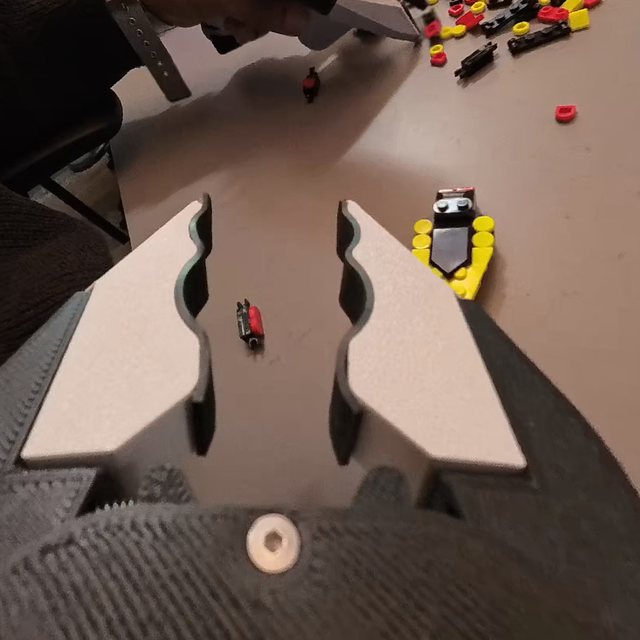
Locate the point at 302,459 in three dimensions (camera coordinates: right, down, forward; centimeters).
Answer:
(-0.8, 5.4, 19.0)

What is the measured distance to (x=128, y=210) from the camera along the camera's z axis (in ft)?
1.005

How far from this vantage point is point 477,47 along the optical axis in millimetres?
242

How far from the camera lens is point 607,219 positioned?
18.2 centimetres

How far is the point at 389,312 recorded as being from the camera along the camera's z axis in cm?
9.1

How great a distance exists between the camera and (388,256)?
0.345ft

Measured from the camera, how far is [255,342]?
8.55 inches

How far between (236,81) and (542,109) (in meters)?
0.227

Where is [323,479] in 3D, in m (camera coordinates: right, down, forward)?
(0.000, 0.059, 0.184)

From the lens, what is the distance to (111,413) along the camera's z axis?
69mm

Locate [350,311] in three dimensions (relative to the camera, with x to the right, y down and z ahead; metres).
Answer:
(0.007, -0.003, 0.114)

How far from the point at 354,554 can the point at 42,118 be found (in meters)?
0.379

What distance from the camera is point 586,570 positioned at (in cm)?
6.1

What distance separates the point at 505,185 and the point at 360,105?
0.355ft

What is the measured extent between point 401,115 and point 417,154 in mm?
34

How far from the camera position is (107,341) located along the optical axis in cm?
7.9
